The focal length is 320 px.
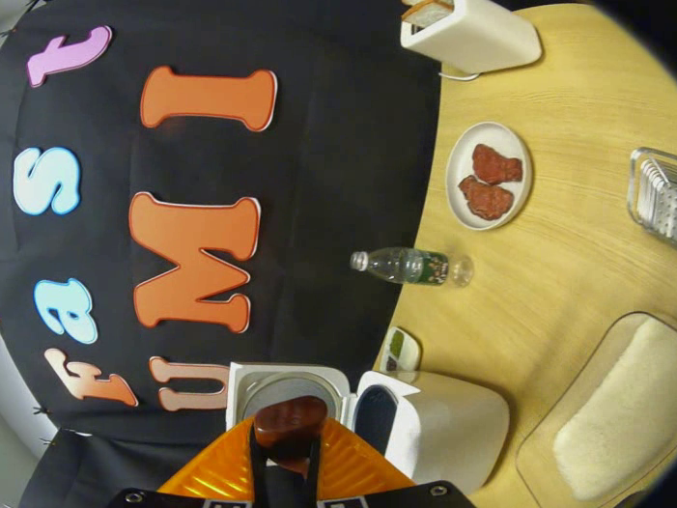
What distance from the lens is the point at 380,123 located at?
688mm

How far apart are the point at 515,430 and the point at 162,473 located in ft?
3.663

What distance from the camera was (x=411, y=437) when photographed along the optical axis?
289mm

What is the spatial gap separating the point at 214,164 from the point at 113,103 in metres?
0.330

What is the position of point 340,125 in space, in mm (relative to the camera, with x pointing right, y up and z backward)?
(17, 342, -669)

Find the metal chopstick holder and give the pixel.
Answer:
(671, 204)

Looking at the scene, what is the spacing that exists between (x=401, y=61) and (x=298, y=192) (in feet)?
1.604

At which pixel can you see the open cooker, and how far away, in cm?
[446,423], 28.7 cm

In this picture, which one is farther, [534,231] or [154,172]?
[154,172]

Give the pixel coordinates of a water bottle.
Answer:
(410, 267)

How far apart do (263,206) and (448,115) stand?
50.3cm

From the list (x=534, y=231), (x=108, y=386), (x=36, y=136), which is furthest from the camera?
(x=108, y=386)

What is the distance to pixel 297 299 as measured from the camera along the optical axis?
80.1 centimetres

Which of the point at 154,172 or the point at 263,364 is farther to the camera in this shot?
the point at 154,172

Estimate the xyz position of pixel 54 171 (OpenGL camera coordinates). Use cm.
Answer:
(-68.7, 26.4, -49.9)

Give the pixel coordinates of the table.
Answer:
(557,300)

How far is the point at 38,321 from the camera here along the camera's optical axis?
58.2cm

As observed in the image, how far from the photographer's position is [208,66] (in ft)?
1.786

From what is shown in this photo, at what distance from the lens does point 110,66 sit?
465 mm

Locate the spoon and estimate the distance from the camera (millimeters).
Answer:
[290, 420], 105 millimeters

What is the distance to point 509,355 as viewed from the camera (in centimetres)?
39.8

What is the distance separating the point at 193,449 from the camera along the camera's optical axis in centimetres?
84.7
